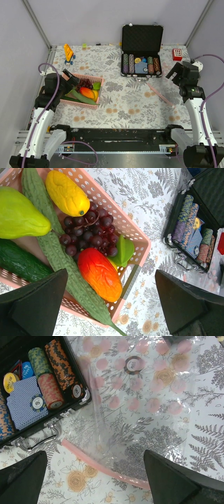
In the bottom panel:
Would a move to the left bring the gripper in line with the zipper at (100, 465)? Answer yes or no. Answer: no
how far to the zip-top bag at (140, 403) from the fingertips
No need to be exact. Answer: 231 mm
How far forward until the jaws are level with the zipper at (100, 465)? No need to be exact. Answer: 97 mm
